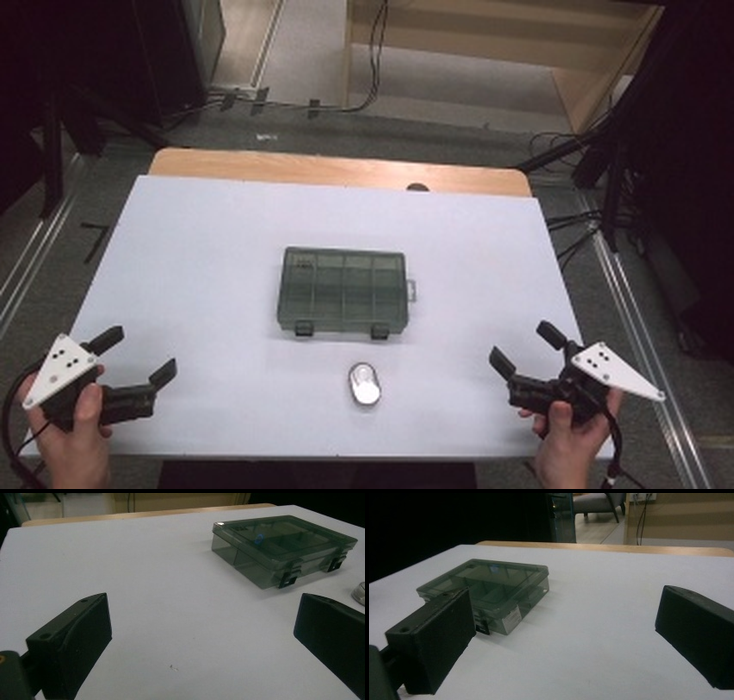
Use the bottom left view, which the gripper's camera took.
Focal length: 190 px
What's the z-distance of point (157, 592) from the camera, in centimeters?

around 23.2 centimeters

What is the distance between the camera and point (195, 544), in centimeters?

around 34.6 centimeters

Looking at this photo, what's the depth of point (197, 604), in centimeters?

around 22.1 centimeters

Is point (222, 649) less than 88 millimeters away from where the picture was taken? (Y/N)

N

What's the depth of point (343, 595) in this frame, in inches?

around 10.2 inches

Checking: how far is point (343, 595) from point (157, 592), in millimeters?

around 259 millimeters

